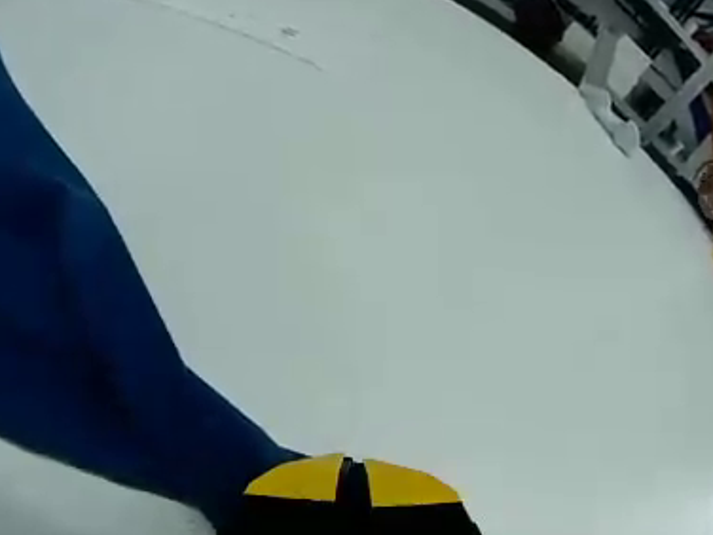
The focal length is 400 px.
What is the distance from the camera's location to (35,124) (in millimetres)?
134

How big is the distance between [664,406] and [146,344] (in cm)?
35.1

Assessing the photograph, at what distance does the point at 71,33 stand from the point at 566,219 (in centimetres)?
40.7

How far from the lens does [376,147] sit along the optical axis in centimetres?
23.6

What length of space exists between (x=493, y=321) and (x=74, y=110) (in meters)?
0.244

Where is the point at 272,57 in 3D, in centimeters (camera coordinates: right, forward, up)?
(-5.8, 24.9, 14.8)

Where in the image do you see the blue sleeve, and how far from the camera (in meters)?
(18, 313), 0.094 meters

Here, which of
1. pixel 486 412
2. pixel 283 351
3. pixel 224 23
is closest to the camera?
pixel 283 351

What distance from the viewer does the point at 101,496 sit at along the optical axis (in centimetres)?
8.7

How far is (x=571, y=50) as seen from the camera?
1528 millimetres

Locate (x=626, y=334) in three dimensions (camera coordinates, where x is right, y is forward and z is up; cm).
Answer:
(21.2, 25.9, -5.1)

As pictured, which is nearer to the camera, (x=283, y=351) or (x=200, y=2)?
(x=283, y=351)

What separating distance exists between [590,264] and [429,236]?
6.64 inches

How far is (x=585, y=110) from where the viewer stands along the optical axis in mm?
629

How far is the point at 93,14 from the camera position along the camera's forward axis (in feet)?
0.671

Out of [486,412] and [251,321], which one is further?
[486,412]

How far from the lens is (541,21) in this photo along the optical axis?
145.8 cm

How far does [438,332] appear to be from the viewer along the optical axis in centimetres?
17.7
